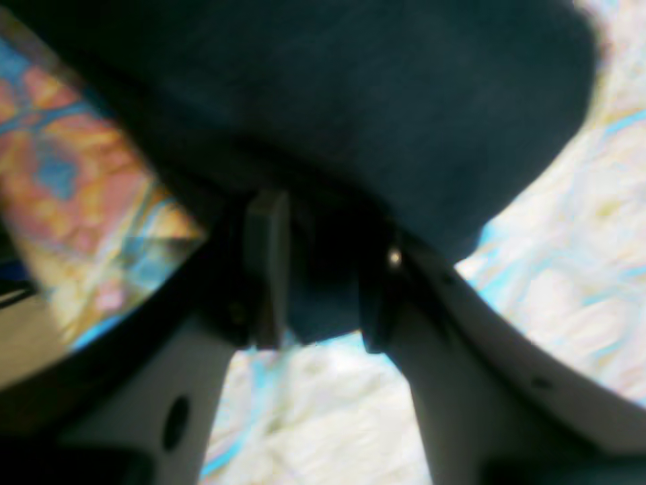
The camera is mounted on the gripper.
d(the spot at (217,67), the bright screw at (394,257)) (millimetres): 90
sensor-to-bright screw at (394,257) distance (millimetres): 92
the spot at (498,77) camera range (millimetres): 148
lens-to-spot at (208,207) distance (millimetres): 136
